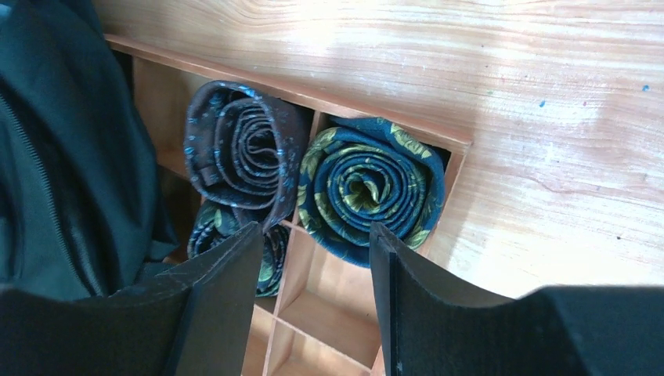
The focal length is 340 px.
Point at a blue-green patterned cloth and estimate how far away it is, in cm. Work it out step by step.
Location: (372, 172)
Endpoints: (306, 152), (431, 230)
Size in pixels = √((431 - 306)² + (230 - 152)²) = 147 px
Actual size ≈ 8.6 cm
Distance = focal length · actual size / size in pixels = 340 · 8.6 / 147 = 19.9 cm
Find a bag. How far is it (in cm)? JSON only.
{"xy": [88, 234], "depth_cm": 19.9}
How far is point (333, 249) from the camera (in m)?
0.212
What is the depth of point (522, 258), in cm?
22.2
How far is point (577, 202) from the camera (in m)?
0.201
